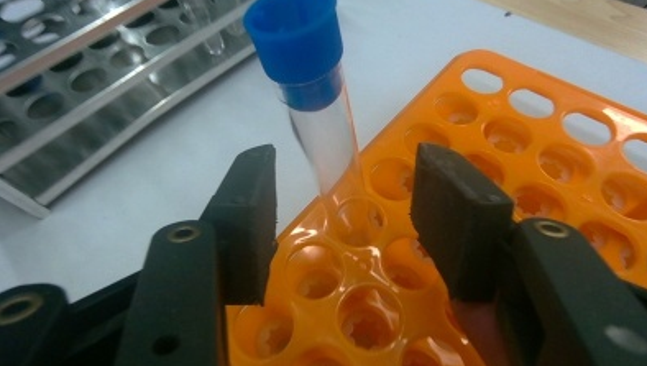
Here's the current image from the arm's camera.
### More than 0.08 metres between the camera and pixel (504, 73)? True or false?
True.

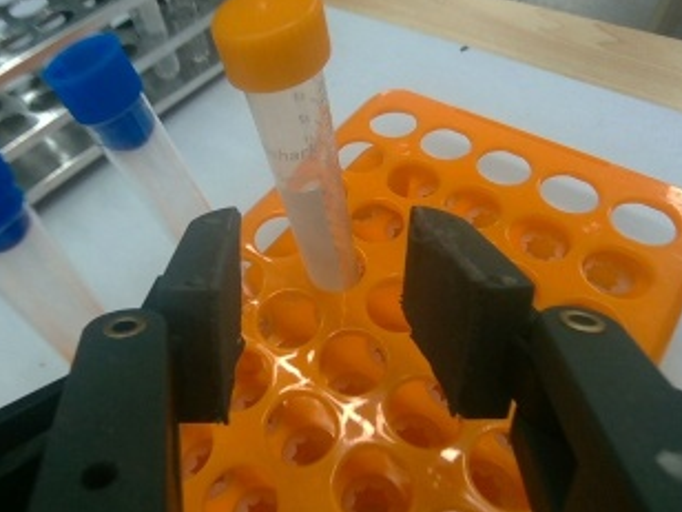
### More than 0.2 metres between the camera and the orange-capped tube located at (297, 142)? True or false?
False.

